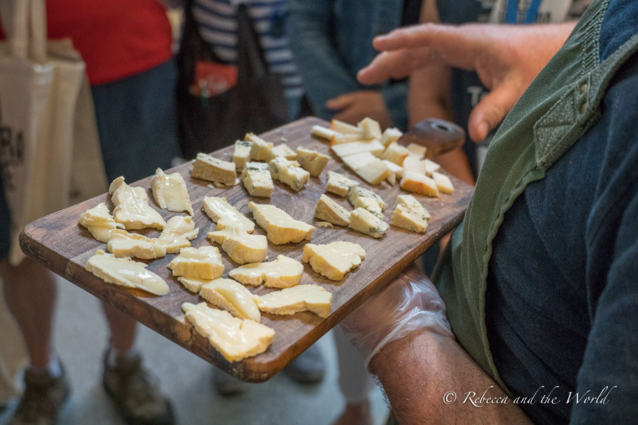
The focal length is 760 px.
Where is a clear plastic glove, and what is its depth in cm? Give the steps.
Pixel: (397, 313)
Edge pixels: (348, 339), (437, 292)
Apparent size = √((437 − 348)² + (339 − 292)²) = 101 px
Real size ≈ 9.1 cm
Distance from the camera = focal length × real size ÷ apparent size = 760 × 9.1 ÷ 101 = 68.5 cm
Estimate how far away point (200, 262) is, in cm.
63.3
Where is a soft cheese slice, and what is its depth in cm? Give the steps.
Pixel: (229, 331)
Edge pixels: (182, 309), (267, 348)
Apparent size = √((267 − 182)² + (348 − 309)²) = 94 px
Real size ≈ 7.3 cm
Distance from the camera = focal length × real size ÷ apparent size = 760 × 7.3 ÷ 94 = 59.0 cm
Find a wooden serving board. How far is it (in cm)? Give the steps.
Pixel: (291, 330)
Edge pixels: (27, 254), (460, 219)
Apparent size = √((460 − 27)² + (254 − 219)²) = 434 px
Real size ≈ 37.8 cm
Distance from the camera = focal length × real size ÷ apparent size = 760 × 37.8 ÷ 434 = 66.2 cm
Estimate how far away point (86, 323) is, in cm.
129.1
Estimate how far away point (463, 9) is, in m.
0.98
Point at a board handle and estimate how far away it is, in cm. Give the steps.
Pixel: (434, 136)
Edge pixels: (401, 135), (464, 136)
Apparent size = √((464 − 401)² + (136 − 135)²) = 63 px
Real size ≈ 7.6 cm
Distance from the camera = focal length × real size ÷ apparent size = 760 × 7.6 ÷ 63 = 91.7 cm
